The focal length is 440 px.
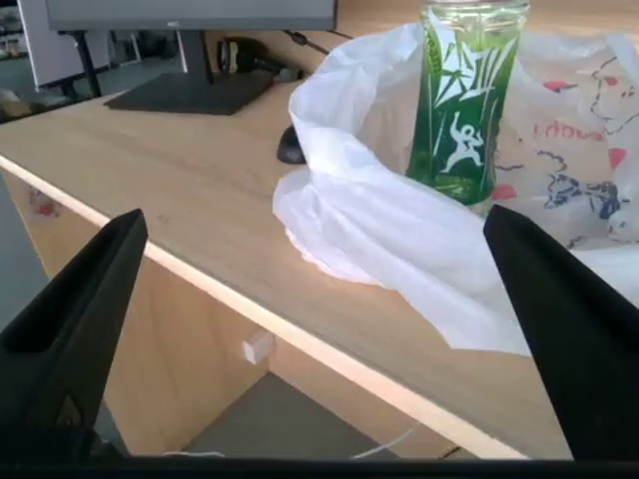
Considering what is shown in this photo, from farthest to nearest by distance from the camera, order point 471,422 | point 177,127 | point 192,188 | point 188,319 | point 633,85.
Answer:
point 188,319, point 177,127, point 192,188, point 633,85, point 471,422

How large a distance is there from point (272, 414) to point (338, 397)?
0.23 meters

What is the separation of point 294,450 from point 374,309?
1.00 meters

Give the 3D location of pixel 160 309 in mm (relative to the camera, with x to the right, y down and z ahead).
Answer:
(-381, 168, 1016)

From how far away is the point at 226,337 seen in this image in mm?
1268

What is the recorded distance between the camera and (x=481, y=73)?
11.50 inches

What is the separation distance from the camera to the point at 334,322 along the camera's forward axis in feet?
1.04

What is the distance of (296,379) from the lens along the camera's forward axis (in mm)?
1293

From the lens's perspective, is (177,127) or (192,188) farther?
(177,127)

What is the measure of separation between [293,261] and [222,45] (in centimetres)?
59.1

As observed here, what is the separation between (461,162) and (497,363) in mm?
143

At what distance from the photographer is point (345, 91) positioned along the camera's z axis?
315mm

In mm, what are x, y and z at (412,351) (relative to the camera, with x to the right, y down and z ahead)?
(62, 76, 297)

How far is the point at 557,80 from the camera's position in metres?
0.39

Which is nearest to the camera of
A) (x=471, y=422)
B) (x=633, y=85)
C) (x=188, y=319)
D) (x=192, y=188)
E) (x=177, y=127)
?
(x=471, y=422)

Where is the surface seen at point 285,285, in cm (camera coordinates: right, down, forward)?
(-2.8, 3.7, 34.9)

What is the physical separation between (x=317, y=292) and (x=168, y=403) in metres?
1.02

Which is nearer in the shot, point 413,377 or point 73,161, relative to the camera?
point 413,377

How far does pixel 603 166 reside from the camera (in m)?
0.36

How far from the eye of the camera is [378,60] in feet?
1.10

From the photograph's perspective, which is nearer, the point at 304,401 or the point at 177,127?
the point at 177,127

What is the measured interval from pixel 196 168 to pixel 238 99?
235 mm

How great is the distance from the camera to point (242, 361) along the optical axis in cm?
136.3
